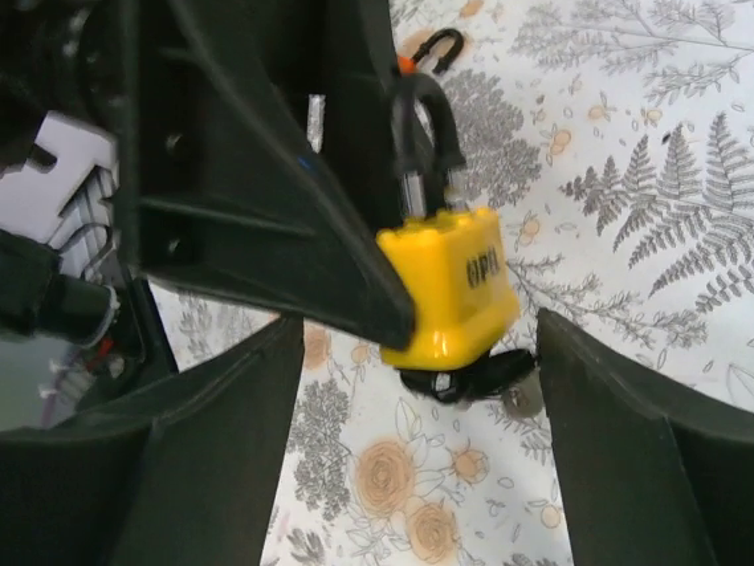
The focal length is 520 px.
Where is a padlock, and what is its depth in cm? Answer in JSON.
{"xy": [445, 255], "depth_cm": 12.8}
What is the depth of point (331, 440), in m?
0.320
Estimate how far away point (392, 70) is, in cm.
18.3
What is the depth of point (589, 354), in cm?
10.6
